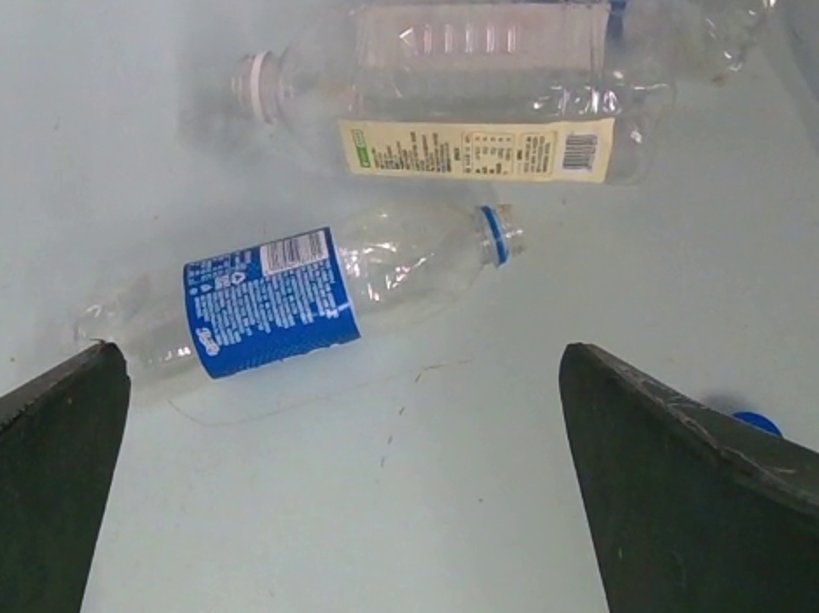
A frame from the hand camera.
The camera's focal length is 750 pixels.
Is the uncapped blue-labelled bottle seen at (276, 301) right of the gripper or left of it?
left
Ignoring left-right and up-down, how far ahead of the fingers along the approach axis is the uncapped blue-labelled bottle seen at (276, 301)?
13.2 centimetres
